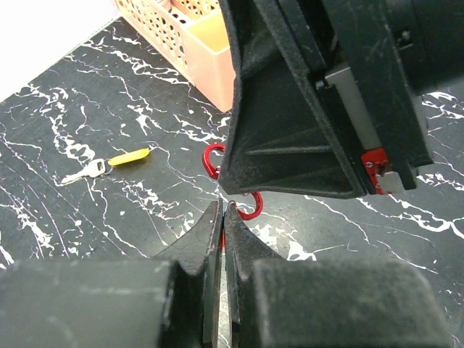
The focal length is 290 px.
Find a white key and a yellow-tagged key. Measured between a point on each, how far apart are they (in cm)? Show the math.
White key: at (94, 170), depth ≈ 33.7 cm
Yellow-tagged key: at (133, 156), depth ≈ 33.0 cm
Difference across the image ≈ 5.1 cm
Depth difference = 33.7 - 33.0 = 0.7 cm
Straight-line distance = sqrt(difference across the image^2 + depth difference^2) = sqrt(5.1^2 + 0.7^2) = 5.1 cm
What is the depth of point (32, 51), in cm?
44.0
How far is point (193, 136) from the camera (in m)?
0.351
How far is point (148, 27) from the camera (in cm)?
42.6
